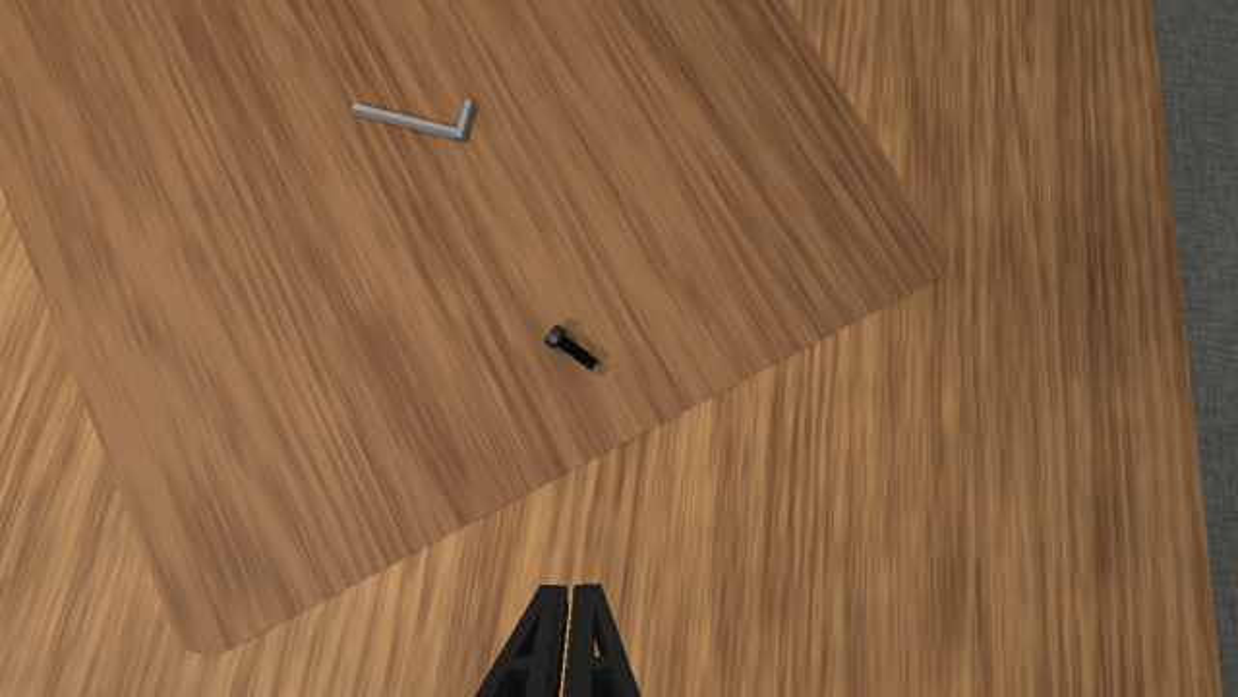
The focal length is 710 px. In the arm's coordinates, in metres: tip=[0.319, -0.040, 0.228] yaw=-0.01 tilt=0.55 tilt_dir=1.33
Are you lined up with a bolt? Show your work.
Bolt: pixel (569, 347)
Going straight down, the gripper lands at: (537, 566)
Offset right in the picture ~ 0.014 m
Offset up in the picture ~ 0.107 m
Picture right, in the arm's axes = (cos(yaw), sin(yaw)) = (cos(-0.01), sin(-0.01)) = (1.000, -0.010)
Picture up, in the arm's axes = (-sin(yaw), cos(yaw)) = (0.010, 1.000)
Move = offset right * picture right + offset up * picture up = 0.014 * (1.000, -0.010) + 0.107 * (0.010, 1.000) = (0.015, 0.107) m
Goal = tip + move = (0.319, -0.040) + (0.015, 0.107) = (0.334, 0.067) m
Length of the move = sqrt(0.015**2 + 0.107**2) = 0.108 m
Lined up (within 0.02 m)? 0.108 >= 0.02, so no
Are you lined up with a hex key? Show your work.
Hex key: pixel (420, 124)
Going straight down, the gripper lands at: (537, 566)
Offset right in the picture ~ -0.068 m
Offset up in the picture ~ 0.233 m
Picture right, in the arm's axes = (cos(yaw), sin(yaw)) = (cos(-0.01), sin(-0.01)) = (1.000, -0.010)
Picture up, in the arm's axes = (-sin(yaw), cos(yaw)) = (0.010, 1.000)
Move = offset right * picture right + offset up * picture up = -0.068 * (1.000, -0.010) + 0.233 * (0.010, 1.000) = (-0.066, 0.234) m
Goal = tip + move = (0.319, -0.040) + (-0.066, 0.234) = (0.253, 0.194) m
Length of the move = sqrt((-0.066)**2 + 0.234**2) = 0.243 m
Lined up (within 0.02 m)? 0.243 >= 0.02, so no
